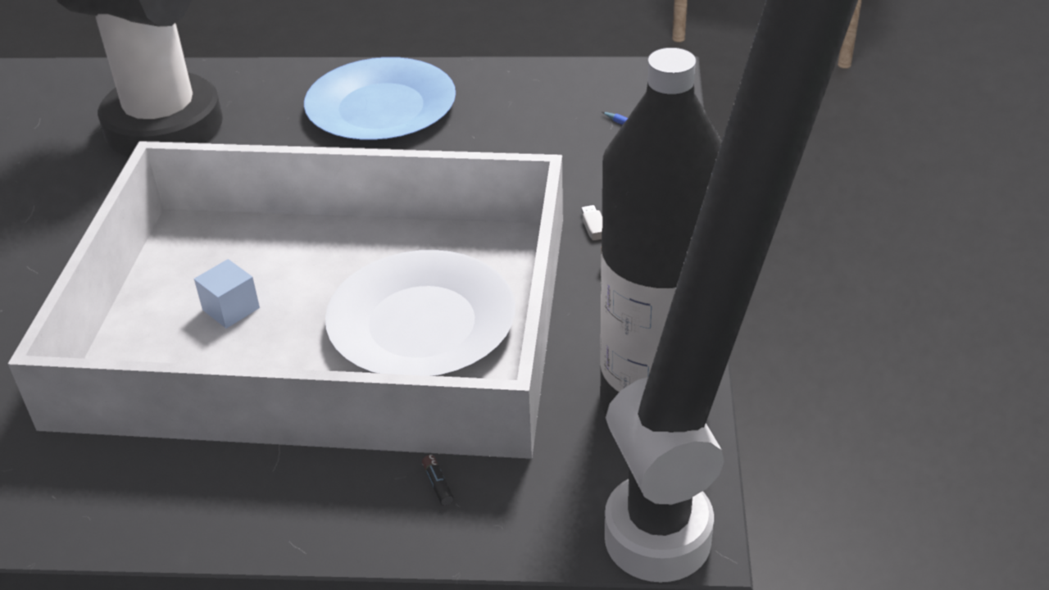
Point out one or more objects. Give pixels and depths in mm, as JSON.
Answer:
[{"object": "USB stick", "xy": [592, 222], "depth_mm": 1157}]

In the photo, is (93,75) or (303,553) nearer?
(303,553)

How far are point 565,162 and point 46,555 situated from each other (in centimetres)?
61.5

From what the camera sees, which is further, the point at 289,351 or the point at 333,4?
the point at 333,4

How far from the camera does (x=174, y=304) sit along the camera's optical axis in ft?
3.610

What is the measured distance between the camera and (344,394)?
928 mm

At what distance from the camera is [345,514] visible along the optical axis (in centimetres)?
91.9

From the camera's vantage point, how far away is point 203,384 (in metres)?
0.937

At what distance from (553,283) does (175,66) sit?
468mm

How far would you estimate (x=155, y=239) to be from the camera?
1172 mm

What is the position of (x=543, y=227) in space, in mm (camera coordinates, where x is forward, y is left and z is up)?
(1050, -16, 57)

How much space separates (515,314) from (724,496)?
0.845ft

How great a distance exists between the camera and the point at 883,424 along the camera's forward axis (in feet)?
6.362

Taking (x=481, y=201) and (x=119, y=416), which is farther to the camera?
(x=481, y=201)

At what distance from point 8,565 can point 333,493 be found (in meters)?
0.236

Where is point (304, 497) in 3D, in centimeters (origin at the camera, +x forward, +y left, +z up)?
(93.3, 16.6, -15.3)

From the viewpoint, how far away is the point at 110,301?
3.600 feet

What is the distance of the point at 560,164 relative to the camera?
1.123 meters
